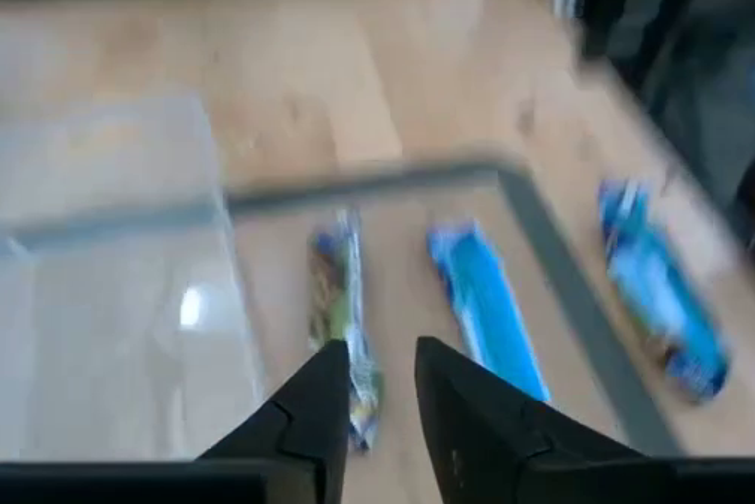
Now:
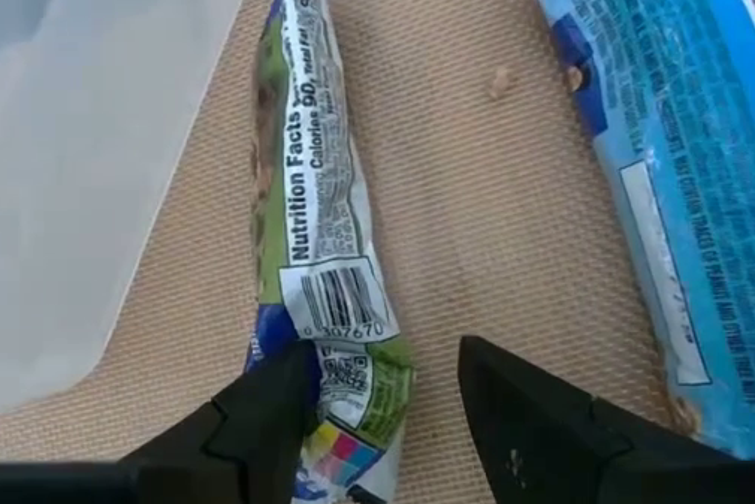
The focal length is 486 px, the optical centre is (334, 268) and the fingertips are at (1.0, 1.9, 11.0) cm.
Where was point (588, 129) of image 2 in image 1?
[449, 300]
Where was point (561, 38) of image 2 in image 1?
[440, 267]
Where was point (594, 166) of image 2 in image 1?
[452, 314]
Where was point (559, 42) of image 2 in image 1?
[439, 269]
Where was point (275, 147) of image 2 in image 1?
[344, 281]
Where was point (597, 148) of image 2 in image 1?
[452, 306]
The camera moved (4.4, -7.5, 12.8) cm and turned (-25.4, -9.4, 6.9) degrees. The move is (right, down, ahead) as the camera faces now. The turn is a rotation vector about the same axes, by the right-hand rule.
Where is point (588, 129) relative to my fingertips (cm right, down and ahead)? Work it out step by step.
Same point in image 1: (449, 300)
Lens distortion: small
Corrected for the turn = (449, 300) rotated by (25.4, 9.4, -6.9) degrees = (541, 48)
Disparity in y = 48 - 129 = -81 px
Pixels from centre = 48 - 268 = -220 px
Depth = (focal length · move down - pixels from centre · move ahead) / disparity = (486 · (-7.5) - (-220) · 12.8) / (-81) = (-3645 - (-2816)) / (-81) = -829 / (-81) = 10.2 cm
Right of the camera = (x - centre x) · depth / focal length = (588 - 334) · 10.2 / 486 = 5.3 cm
Down from the camera = (y - centre y) · depth / focal length = (129 - 268) · 10.2 / 486 = -2.9 cm
From the fingertips = (right, down, depth) - fingertips = (5.3, -2.9, 10.2) - (1.0, 1.9, 11.0) = (4.3, -4.8, -0.8) cm
If I closed now, would that point be between the fingertips? no
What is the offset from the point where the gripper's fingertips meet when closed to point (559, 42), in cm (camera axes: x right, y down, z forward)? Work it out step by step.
Same point in image 1: (439, 269)
Lens distortion: small, but the shift is too small to rely on once the turn is undone
Estimated depth ≈ 11.2 cm
Right of the camera = (x - centre x) · depth / focal length = (559 - 334) · 11.2 / 486 = 5.2 cm
Down from the camera = (y - centre y) · depth / focal length = (42 - 268) · 11.2 / 486 = -5.2 cm
From the fingertips = (right, down, depth) - fingertips = (5.2, -5.2, 11.2) - (1.0, 1.9, 11.0) = (4.2, -7.1, 0.2) cm
If I closed now, would that point be between the fingertips? no
